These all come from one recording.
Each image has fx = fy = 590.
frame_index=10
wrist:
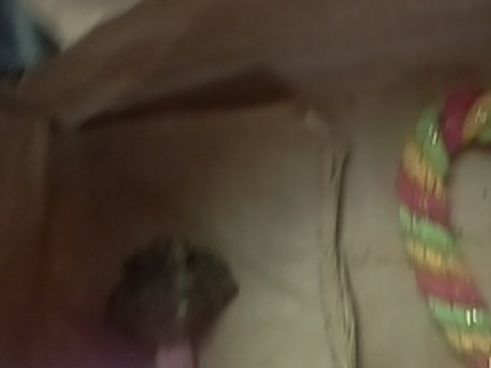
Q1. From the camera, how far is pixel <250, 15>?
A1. about 0.198 m

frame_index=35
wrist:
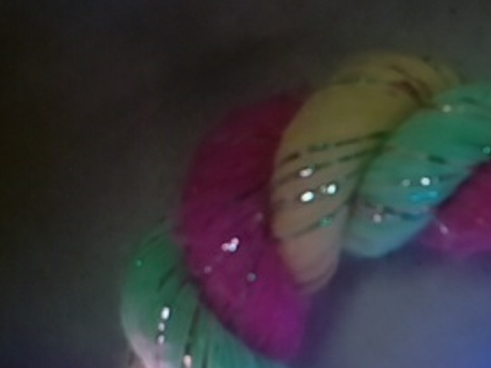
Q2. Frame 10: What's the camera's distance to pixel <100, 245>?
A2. about 0.222 m

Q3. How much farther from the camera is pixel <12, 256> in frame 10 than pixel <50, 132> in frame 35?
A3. 0.117 m

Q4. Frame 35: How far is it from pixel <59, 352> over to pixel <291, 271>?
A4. about 0.032 m

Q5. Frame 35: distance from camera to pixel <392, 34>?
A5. about 0.066 m

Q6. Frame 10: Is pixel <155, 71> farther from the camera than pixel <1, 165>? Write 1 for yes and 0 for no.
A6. 1

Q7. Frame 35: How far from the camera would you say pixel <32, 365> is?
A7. about 0.069 m

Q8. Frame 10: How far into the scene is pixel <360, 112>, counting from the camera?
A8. about 0.217 m

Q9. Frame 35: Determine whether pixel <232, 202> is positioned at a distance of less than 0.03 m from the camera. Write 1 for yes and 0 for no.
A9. 0

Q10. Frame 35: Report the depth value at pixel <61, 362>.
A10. about 0.068 m

